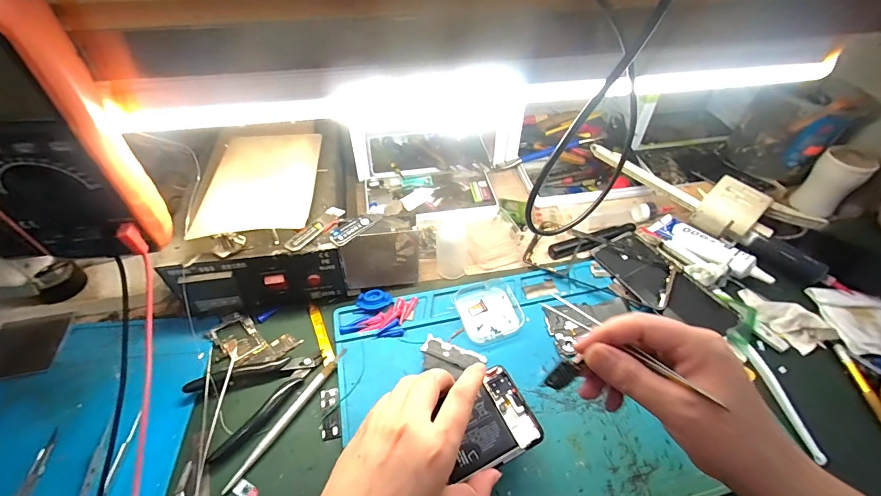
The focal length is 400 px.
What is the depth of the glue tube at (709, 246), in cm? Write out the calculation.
Edges: (651, 224), (771, 284)
Real size across the view ≈ 16.2 cm
Apparent size = √((771 - 651)² + (284 - 224)²) = 134 px
Distance = focal length · real size / apparent size = 400 · 16.2 / 134 = 48.4 cm
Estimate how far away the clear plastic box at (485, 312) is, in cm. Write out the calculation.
Edges: (478, 283), (500, 339)
Real size across the view ≈ 6.4 cm
Apparent size = √((500 - 478)² + (339 - 283)²) = 60 px
Distance = focal length · real size / apparent size = 400 · 6.4 / 60 = 42.7 cm
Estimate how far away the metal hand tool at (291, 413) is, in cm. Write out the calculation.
Edges: (346, 348), (221, 494)
Real size across the view ≈ 17.0 cm
Apparent size = √((346 - 221)² + (494 - 348)²) = 192 px
Distance = focal length · real size / apparent size = 400 · 17.0 / 192 = 35.4 cm
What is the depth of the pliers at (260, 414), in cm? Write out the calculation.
Edges: (213, 463), (308, 370)
Real size across the view ≈ 12.3 cm
Apparent size = √((308 - 213)² + (463 - 370)²) = 133 px
Distance = focal length · real size / apparent size = 400 · 12.3 / 133 = 37.0 cm
